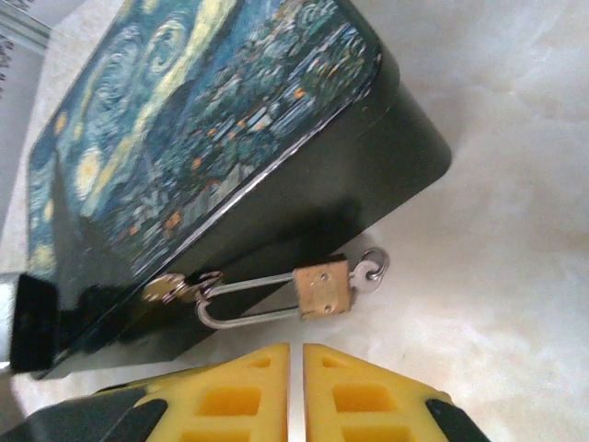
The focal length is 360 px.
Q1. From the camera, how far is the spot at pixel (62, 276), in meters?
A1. Roughly 0.198m.

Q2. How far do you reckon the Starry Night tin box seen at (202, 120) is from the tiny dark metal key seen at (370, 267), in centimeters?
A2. That's roughly 10.2cm.

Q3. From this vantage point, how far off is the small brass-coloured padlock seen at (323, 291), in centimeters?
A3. It's about 16.9cm away.

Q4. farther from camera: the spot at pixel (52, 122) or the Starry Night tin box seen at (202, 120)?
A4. The spot at pixel (52, 122) is the more distant one.

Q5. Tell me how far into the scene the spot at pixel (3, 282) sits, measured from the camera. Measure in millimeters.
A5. Somewhere near 155mm.

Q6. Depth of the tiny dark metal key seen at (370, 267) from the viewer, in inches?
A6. It's about 7.0in away.

